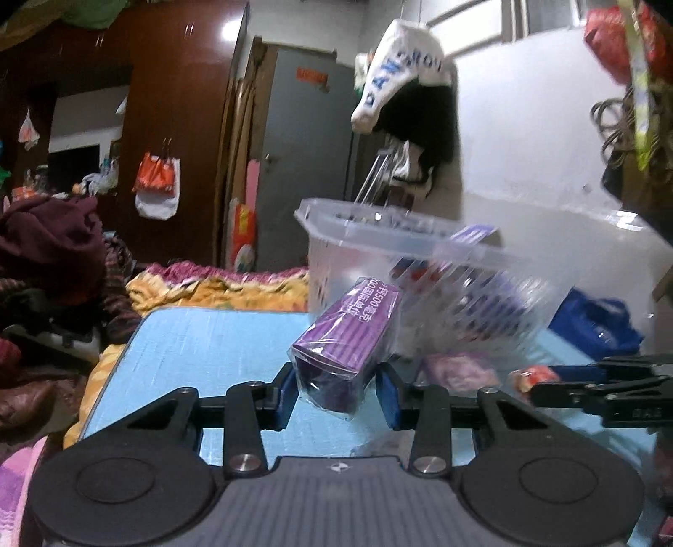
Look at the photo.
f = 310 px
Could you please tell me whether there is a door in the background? Yes, there is.
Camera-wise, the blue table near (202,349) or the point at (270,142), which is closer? The blue table near (202,349)
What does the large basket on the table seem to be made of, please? It seems to be made of translucent plastic.
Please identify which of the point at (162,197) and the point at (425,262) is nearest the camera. The point at (425,262)
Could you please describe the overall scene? A black gripper is holding a small purple package in front of a light blue tabletop in a cluttered room. A large see-through basket and a few other items sit on the table, with piled clothes and fabrics to the left. Behind them are a dark brown cabinet, a grey door and pale walls with bags hanging up.
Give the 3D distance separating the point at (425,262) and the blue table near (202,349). 0.20 m
